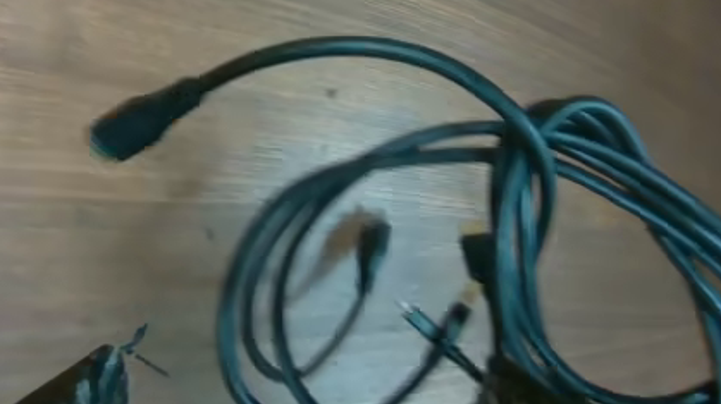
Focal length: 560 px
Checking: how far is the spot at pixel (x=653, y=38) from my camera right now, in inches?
21.8 inches
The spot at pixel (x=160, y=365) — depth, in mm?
277 millimetres
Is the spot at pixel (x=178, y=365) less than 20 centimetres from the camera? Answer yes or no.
no
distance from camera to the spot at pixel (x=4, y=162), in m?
0.219 metres
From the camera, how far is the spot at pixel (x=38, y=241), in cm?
23.1 centimetres
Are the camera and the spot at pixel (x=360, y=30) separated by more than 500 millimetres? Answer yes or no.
no
